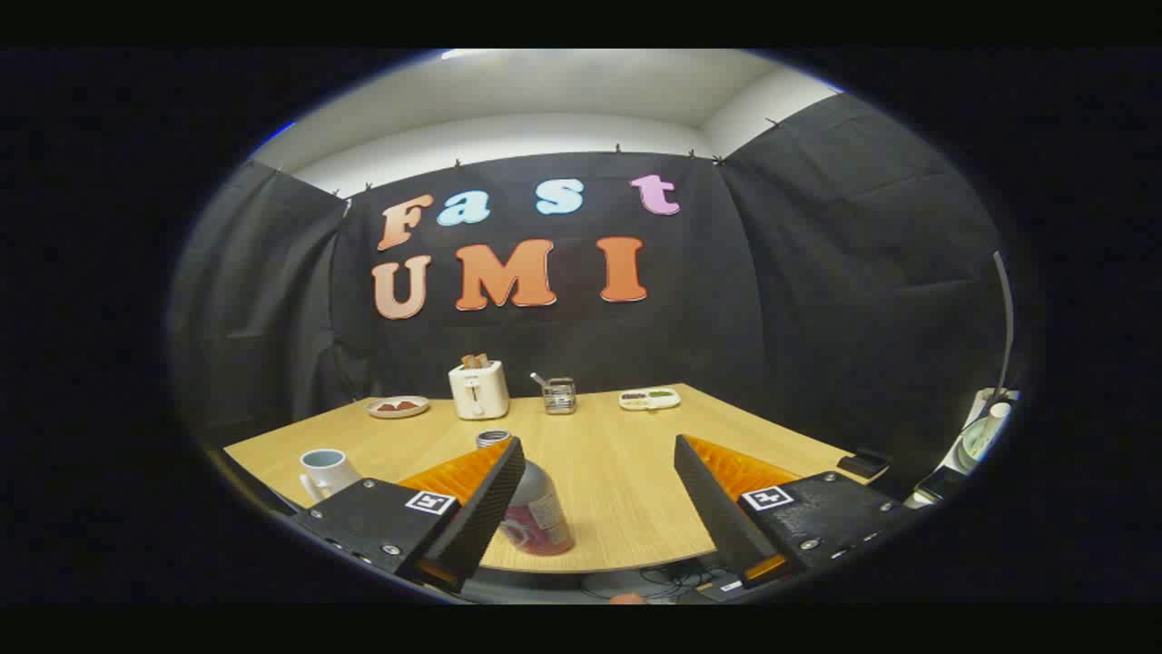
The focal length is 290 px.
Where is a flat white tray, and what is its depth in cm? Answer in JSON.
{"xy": [649, 399], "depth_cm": 75.9}
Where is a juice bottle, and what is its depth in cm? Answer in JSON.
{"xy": [536, 510], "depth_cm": 18.4}
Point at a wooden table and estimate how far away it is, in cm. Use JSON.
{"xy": [626, 481], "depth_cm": 37.8}
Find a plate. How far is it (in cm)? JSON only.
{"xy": [398, 406], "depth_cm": 76.2}
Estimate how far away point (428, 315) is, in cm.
97.6
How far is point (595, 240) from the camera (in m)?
0.99
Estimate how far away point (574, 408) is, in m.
0.76
